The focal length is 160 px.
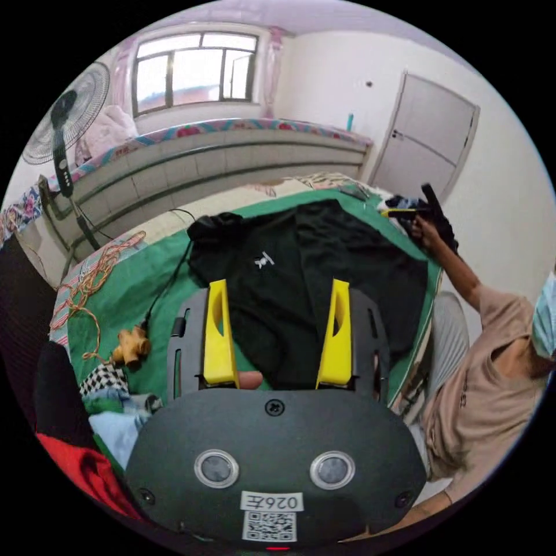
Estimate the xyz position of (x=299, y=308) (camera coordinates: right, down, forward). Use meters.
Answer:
(0.036, 0.054, 0.342)

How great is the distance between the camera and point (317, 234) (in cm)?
49.2

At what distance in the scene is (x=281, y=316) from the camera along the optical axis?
32.8cm

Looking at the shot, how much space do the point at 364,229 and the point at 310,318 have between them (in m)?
0.440

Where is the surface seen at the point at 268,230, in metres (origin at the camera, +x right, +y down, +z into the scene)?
(-0.041, -0.157, 0.473)

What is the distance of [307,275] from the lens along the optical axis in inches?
15.63

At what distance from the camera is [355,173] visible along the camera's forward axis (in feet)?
6.560

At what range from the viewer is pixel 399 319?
0.366m

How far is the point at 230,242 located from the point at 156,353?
0.321 metres

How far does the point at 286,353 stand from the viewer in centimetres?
28.6

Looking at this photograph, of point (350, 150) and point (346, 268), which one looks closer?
point (346, 268)

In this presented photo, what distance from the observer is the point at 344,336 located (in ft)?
0.253

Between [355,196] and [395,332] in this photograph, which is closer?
[395,332]

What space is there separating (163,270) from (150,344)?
7.45 inches

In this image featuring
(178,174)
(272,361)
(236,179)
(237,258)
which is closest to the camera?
(272,361)

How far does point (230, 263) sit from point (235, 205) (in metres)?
0.326

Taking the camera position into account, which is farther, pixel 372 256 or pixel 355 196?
pixel 355 196

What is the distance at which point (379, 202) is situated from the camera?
2.643 feet

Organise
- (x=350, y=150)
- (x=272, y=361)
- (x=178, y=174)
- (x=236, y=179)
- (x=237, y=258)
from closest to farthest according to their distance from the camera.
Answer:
(x=272, y=361), (x=237, y=258), (x=178, y=174), (x=236, y=179), (x=350, y=150)

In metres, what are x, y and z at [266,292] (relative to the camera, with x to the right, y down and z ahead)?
(-0.033, 0.022, 0.352)

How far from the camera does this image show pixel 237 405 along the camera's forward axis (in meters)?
0.046

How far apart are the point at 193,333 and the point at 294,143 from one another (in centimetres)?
162.3

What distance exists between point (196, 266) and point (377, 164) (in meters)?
2.626
